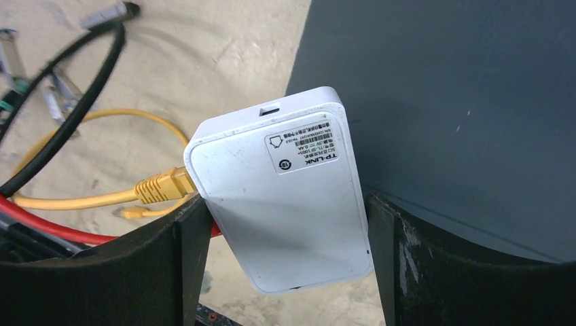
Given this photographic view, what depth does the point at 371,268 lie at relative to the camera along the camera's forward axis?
15.6 cm

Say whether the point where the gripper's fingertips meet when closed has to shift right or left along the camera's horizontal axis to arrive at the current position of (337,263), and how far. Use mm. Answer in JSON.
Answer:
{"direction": "right", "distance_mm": 25}

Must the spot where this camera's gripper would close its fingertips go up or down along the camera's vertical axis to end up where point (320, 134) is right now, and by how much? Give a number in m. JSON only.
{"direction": "up", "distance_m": 0.039}

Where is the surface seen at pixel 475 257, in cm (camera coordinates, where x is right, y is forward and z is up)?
(4.3, 6.9, -2.2)

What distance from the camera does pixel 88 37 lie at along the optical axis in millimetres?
284

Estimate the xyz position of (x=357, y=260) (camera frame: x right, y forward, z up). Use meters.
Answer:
(0.033, 0.153, -0.048)

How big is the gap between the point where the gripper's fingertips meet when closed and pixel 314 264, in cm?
2.9

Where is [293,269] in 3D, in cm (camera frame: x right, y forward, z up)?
(0.0, 15.7, -5.5)

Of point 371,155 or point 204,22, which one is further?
point 204,22

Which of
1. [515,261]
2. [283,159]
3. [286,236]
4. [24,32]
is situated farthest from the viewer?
[24,32]

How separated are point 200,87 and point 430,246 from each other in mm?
242

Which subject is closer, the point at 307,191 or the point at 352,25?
the point at 307,191

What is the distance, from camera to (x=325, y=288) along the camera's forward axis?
288 mm

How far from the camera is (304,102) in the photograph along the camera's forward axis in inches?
4.69

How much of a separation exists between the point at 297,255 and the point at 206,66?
0.189 m

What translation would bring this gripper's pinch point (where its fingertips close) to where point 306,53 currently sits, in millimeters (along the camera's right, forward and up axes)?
(10, 43, 100)

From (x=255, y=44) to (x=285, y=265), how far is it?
0.178 meters

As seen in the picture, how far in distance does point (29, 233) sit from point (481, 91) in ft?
1.737

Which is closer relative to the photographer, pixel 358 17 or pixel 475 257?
pixel 475 257

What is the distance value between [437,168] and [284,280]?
11.7 cm

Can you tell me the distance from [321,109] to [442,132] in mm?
107

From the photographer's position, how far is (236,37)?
9.64 inches

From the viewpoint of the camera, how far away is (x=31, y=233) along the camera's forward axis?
0.390 metres

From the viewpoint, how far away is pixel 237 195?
131 mm

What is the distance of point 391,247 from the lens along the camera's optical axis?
0.352ft

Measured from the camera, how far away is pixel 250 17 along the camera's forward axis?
0.778 ft

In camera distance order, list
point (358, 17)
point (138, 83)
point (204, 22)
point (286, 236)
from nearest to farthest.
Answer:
1. point (286, 236)
2. point (358, 17)
3. point (204, 22)
4. point (138, 83)
